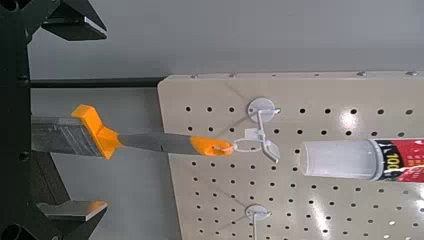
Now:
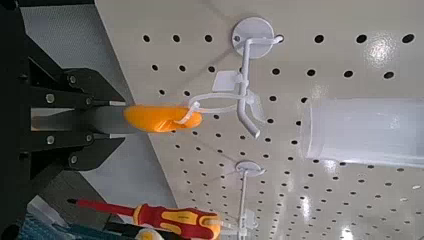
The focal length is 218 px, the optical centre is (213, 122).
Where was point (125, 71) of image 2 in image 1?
[166, 131]
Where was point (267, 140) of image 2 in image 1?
[272, 184]
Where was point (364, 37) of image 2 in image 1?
[329, 110]
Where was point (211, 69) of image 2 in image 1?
[232, 130]
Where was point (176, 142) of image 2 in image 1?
[196, 189]
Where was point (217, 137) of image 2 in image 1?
[232, 183]
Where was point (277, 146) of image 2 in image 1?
[280, 190]
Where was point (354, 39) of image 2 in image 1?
[323, 111]
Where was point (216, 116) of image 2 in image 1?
[232, 165]
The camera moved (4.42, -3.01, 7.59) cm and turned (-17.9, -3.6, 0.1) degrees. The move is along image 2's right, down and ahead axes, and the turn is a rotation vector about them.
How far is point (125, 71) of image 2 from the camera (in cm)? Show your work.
In image 1: (166, 131)
Lens distortion: small
With the camera's turn undone = (166, 131) rotated by (17.9, 3.6, -0.1) degrees = (179, 62)
Disparity in x = 179 - 125 = 54 px
Pixels from centre = 179 - 213 = -34 px
Depth = (focal length * move right - pixels from centre * move ahead) / disparity = (218 * 4.42 - (-34) * 7.59) / 54 = (963.56 - (-258.06)) / 54 = 1221.62 / 54 = 22.6 cm
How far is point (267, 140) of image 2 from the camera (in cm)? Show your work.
In image 1: (272, 184)
Lens distortion: small
With the camera's turn undone = (272, 184) rotated by (17.9, 3.6, -0.1) degrees = (285, 115)
Disparity in y = 115 - 140 = -25 px
Pixels from centre = 115 - 122 = -7 px
Depth = (focal length * move down - pixels from centre * move ahead) / disparity = (218 * (-3.01) - (-7) * 7.59) / (-25) = (-656.18 - (-53.13)) / (-25) = -603.05 / (-25) = 24.1 cm
